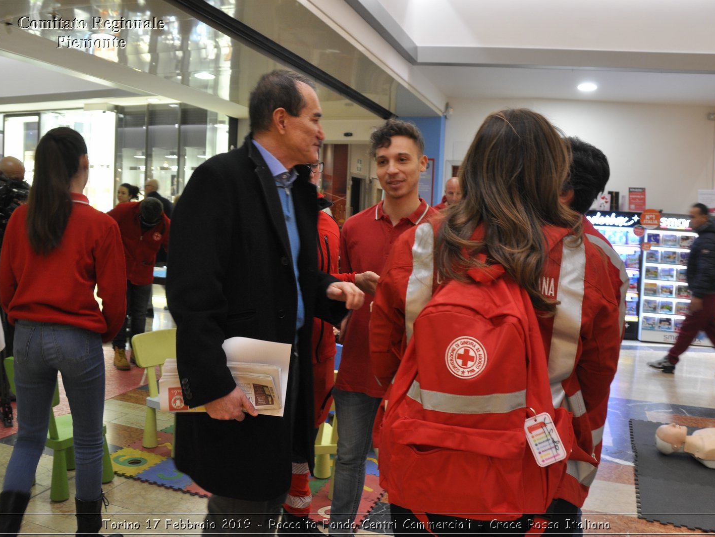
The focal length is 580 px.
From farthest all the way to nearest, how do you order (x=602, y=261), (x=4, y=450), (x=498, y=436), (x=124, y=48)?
(x=124, y=48) > (x=4, y=450) > (x=602, y=261) > (x=498, y=436)

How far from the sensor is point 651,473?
3997mm

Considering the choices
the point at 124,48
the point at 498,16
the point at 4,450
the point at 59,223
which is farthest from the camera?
the point at 498,16

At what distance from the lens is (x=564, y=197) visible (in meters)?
2.02

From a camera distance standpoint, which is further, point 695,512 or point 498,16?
point 498,16

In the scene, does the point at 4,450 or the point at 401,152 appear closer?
the point at 401,152

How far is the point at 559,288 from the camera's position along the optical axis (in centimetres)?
137

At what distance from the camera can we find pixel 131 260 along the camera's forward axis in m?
5.94

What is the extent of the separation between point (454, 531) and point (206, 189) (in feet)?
3.39

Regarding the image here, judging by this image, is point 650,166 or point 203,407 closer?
point 203,407

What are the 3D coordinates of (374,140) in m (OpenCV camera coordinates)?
(0.08, -0.61, 2.75)

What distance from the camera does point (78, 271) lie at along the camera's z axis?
2.42 meters

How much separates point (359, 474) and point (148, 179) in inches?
399

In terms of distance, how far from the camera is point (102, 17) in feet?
16.1

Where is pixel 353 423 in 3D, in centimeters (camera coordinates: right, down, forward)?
(-2, 65, 242)

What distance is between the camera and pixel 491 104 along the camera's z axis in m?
10.8

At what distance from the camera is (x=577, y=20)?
7422mm

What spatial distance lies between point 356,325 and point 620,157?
31.8 feet

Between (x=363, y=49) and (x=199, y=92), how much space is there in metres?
4.09

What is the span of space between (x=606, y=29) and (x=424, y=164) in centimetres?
608

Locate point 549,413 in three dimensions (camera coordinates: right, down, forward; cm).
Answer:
(41, 31, 124)

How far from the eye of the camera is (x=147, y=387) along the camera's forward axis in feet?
17.2

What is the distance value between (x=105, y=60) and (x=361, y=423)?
630 centimetres
